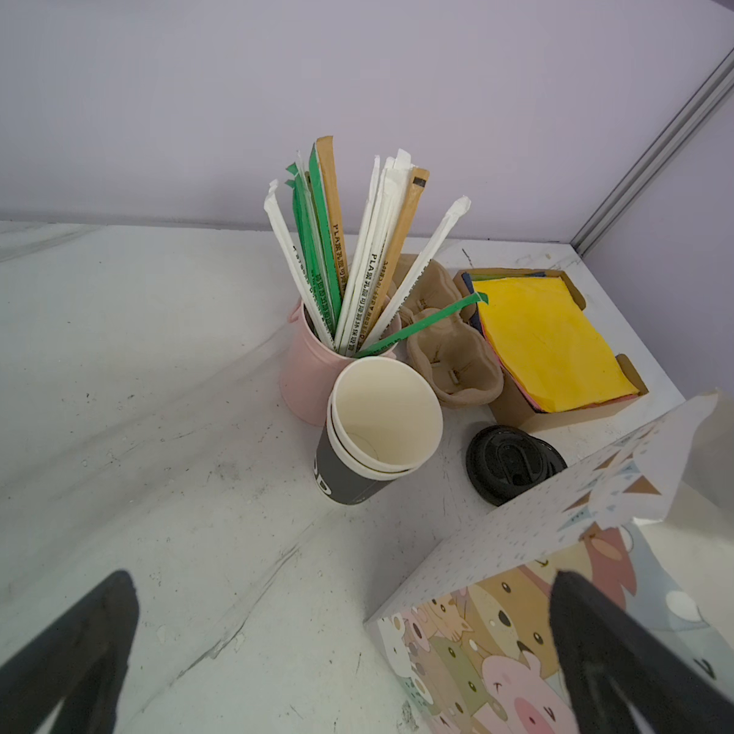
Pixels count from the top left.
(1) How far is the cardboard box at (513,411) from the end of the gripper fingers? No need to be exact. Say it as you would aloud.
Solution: Forty-three centimetres
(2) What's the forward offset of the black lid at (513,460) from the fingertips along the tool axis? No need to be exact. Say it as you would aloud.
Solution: Twenty-nine centimetres
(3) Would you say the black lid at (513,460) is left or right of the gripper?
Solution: Right
